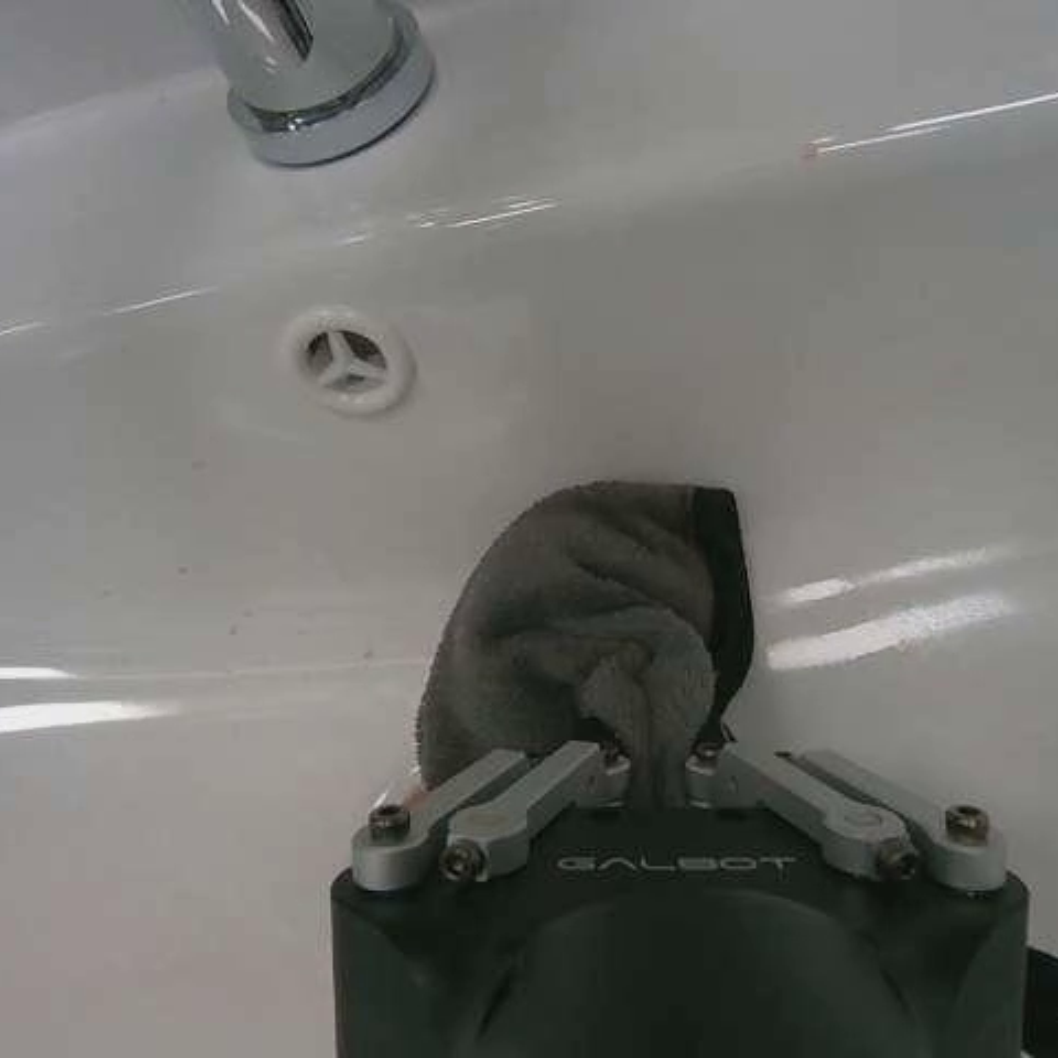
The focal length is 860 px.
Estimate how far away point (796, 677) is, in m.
0.213
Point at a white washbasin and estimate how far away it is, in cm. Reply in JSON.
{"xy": [940, 276], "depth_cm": 16.5}
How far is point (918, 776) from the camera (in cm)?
20.2
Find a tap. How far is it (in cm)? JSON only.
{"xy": [322, 76], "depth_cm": 18.7}
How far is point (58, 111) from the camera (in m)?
0.233
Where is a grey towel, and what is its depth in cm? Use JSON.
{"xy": [602, 616], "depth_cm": 20.1}
